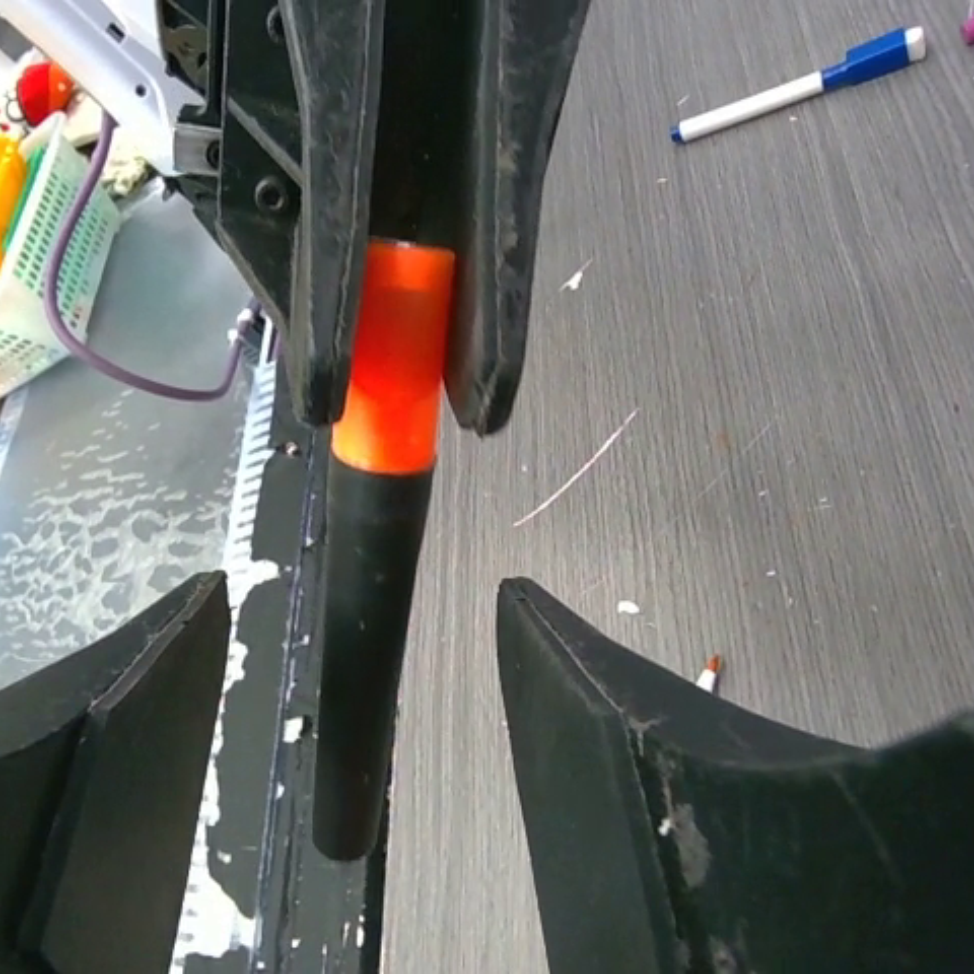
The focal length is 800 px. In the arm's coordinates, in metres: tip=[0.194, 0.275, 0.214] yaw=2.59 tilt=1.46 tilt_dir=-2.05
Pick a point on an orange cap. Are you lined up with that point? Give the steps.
Orange cap: at (386, 435)
Spot straight below the gripper: (667, 792)
Gap right in the picture: about 0.027 m, ignoring height (the point only appears left of the landing spot because of the viewpoint)
Gap up in the picture: about 0.004 m
Picture right, in the arm's axes = (cos(yaw), sin(yaw)) = (cos(2.59), sin(2.59)) = (-0.852, 0.524)
Picture up, in the arm's axes = (-sin(yaw), cos(yaw)) = (-0.524, -0.852)
Move = gap right * picture right + gap up * picture up = 0.027 * (-0.852, 0.524) + 0.004 * (-0.524, -0.852) = (-0.025, 0.011) m
Goal = tip + move = (0.194, 0.275) + (-0.025, 0.011) = (0.169, 0.286) m
Distance to move = sqrt((-0.025)^2 + 0.011^2) = 0.027 m
Lined up (within 0.02 m)? 0.027 >= 0.02, so no
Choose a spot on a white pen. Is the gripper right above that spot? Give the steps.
White pen: at (899, 49)
Spot straight below the gripper: (667, 792)
Gap right in the picture: about 0.170 m
Gap up in the picture: about 0.298 m
Picture right, in the arm's axes = (cos(yaw), sin(yaw)) = (cos(2.59), sin(2.59)) = (-0.852, 0.524)
Picture up, in the arm's axes = (-sin(yaw), cos(yaw)) = (-0.524, -0.852)
Move = gap right * picture right + gap up * picture up = 0.170 * (-0.852, 0.524) + 0.298 * (-0.524, -0.852) = (-0.301, -0.165) m
Goal = tip + move = (0.194, 0.275) + (-0.301, -0.165) = (-0.107, 0.110) m
Distance to move = sqrt((-0.301)^2 + (-0.165)^2) = 0.343 m
Lined up (within 0.02 m)? 0.343 >= 0.02, so no
